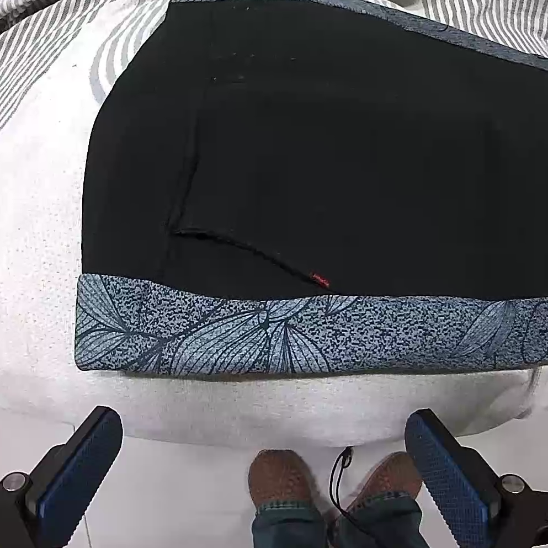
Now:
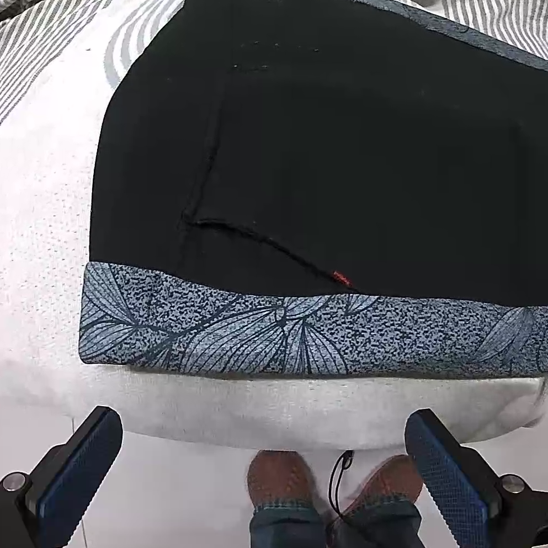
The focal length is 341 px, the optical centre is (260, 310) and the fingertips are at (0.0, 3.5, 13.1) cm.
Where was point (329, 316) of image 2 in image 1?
[310, 317]
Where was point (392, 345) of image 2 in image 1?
[372, 342]
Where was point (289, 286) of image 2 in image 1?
[271, 289]
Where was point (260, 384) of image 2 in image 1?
[248, 385]
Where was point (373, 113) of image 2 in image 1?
[350, 119]
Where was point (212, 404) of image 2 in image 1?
[203, 406]
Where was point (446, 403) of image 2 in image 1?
[433, 398]
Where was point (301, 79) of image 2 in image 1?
[278, 88]
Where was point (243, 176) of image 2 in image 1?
[222, 185]
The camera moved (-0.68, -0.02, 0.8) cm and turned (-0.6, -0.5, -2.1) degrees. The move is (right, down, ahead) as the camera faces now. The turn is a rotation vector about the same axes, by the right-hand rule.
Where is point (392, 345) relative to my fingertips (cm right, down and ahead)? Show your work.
Match in image 1: (372, 342)
Lens distortion: too large to triangulate
Estimated depth ≈ 15.5 cm
Right of the camera ≈ 6.3 cm
Down from the camera ≈ 1.7 cm
From the fingertips = (right, down, depth) - fingertips = (6.3, 1.7, 15.5) - (0.0, 3.5, 13.1) = (6.3, -1.8, 2.4) cm
Between the fingers? no
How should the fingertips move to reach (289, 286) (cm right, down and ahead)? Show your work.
Match in image 1: (271, 289)
Lens distortion: small
Without the rotation = (271, 289) rotated by (0.6, 0.5, 2.1) degrees = (275, 286)
Shift in x = 275 - 289 = -14 px
Pixels from centre = 275 - 260 = 15 px
Depth = (focal length * move right - pixels from centre * move ahead) / shift = (341 * (-0.68) - 15 * 0.8) / (-14) = (-231.88 - 12) / (-14) = -243.88 / (-14) = 17.4 cm
Right of the camera = (x - centre x) * depth / focal length = (289 - 260) * 17.4 / 341 = 1.5 cm
Down from the camera = (y - centre y) * depth / focal length = (286 - 310) * 17.4 / 341 = -1.2 cm
From the fingertips = (right, down, depth) - fingertips = (1.5, -1.2, 17.4) - (0.0, 3.5, 13.1) = (1.5, -4.7, 4.3) cm
Between the fingers? no
